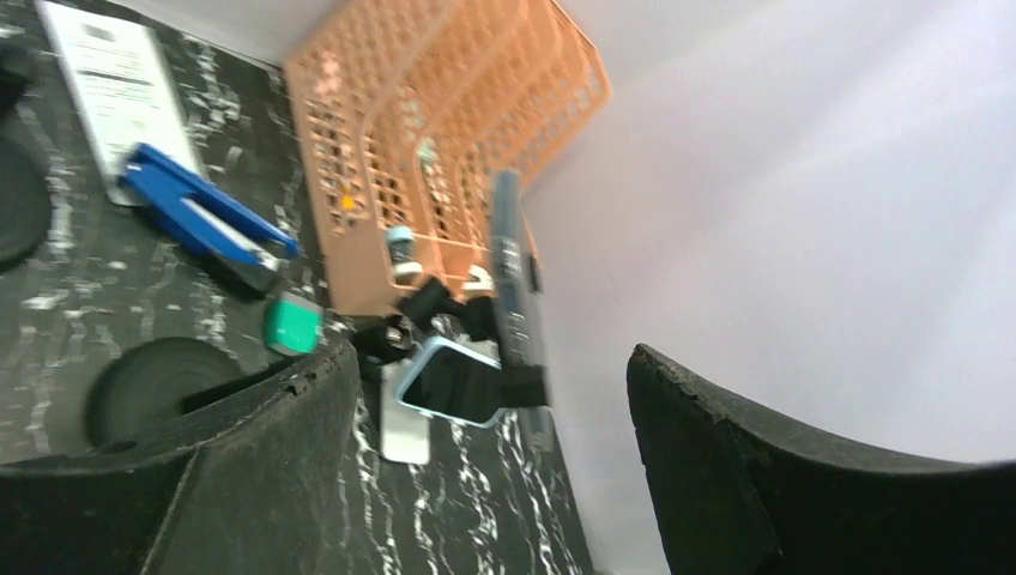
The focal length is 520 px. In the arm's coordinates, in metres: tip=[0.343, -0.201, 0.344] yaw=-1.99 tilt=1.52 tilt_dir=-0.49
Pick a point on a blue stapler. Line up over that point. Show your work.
Blue stapler: at (210, 222)
Going straight down, the gripper lands at: (47, 506)
Error right in the picture ~ 0.011 m
Error up in the picture ~ 0.225 m
Picture right, in the arm's axes = (cos(yaw), sin(yaw)) = (cos(-1.99), sin(-1.99)) = (-0.407, -0.913)
Picture up, in the arm's axes = (-sin(yaw), cos(yaw)) = (0.913, -0.407)
Move = error right * picture right + error up * picture up = 0.011 * (-0.407, -0.913) + 0.225 * (0.913, -0.407) = (0.201, -0.102) m
Target = tip + move = (0.343, -0.201) + (0.201, -0.102) = (0.544, -0.303) m
Distance to move = sqrt(0.201**2 + (-0.102)**2) = 0.225 m
Lined up already (within 0.02 m)? 0.225 >= 0.02, so no
